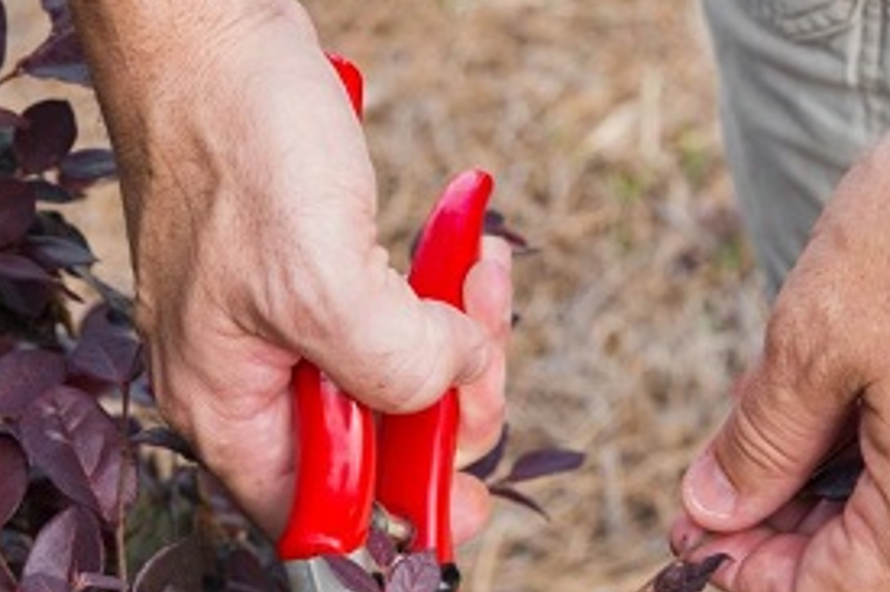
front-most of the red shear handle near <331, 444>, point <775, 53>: the red shear handle near <331, 444>
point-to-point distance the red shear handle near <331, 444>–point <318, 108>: 8 cm
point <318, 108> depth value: 80 cm
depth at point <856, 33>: 104 cm
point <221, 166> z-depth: 81 cm
